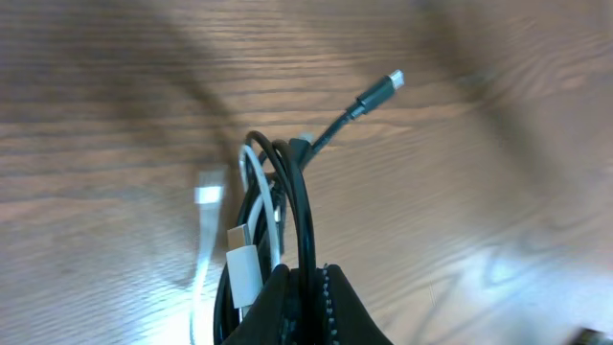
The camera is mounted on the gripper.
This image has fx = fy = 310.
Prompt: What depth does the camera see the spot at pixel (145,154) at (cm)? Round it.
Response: 22 cm

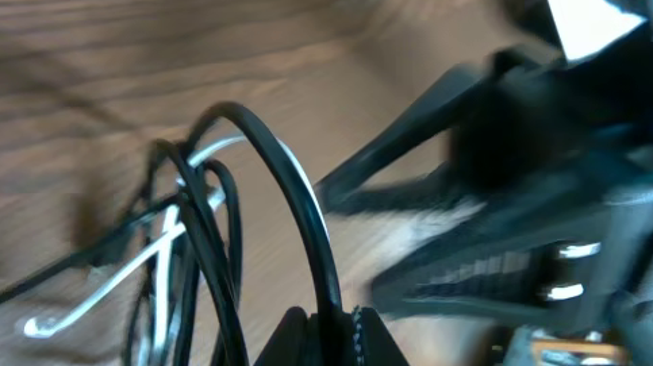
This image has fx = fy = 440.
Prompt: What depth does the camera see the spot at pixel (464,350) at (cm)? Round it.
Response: 50 cm

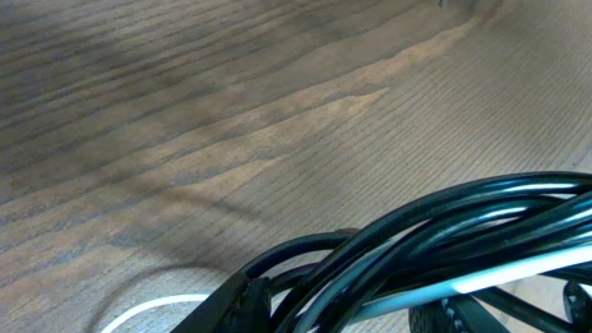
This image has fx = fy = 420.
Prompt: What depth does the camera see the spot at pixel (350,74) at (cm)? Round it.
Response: 30 cm

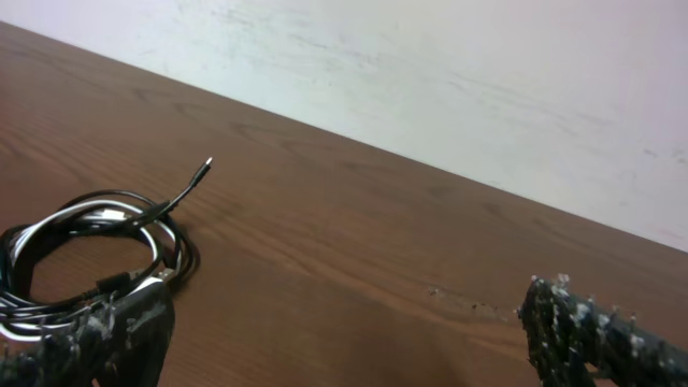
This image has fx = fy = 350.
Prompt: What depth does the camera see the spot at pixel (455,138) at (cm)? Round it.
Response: 58 cm

